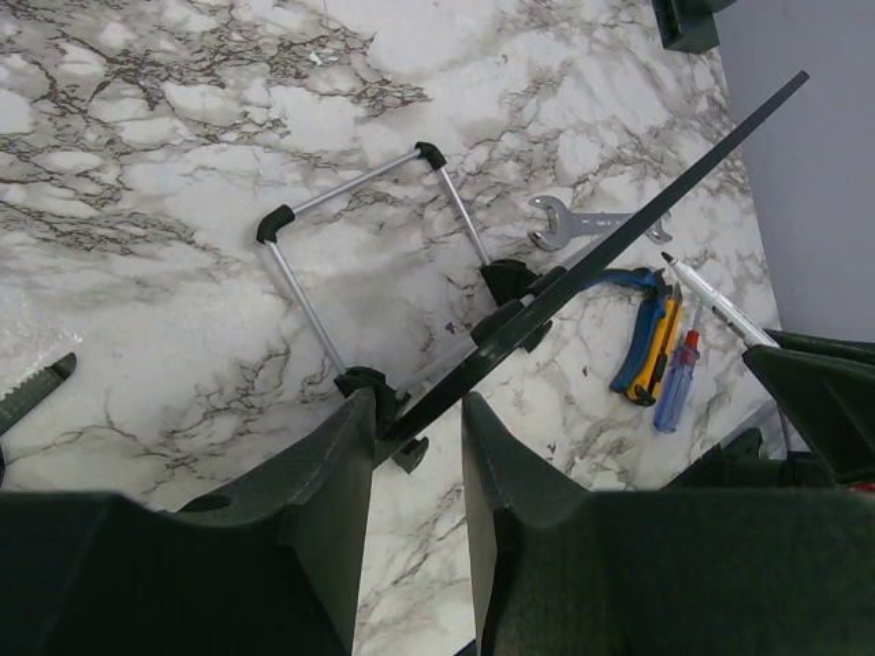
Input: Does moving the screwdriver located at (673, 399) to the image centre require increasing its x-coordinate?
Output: No.
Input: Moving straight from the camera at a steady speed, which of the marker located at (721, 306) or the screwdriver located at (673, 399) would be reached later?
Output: The screwdriver.
